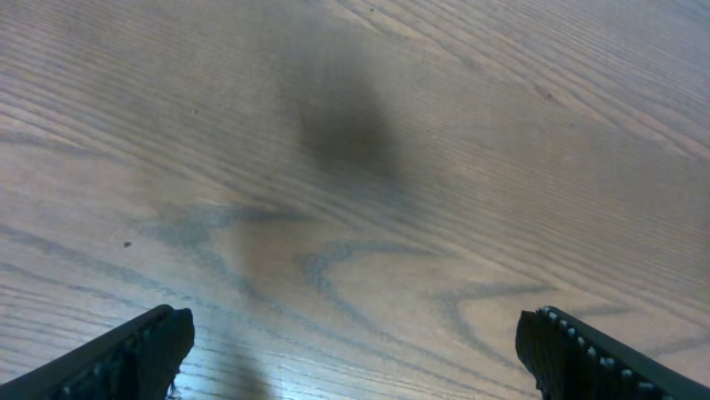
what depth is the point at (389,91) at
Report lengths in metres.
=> 0.314 metres.
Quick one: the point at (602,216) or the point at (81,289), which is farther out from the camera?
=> The point at (602,216).
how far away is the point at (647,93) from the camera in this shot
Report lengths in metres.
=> 0.392 metres.
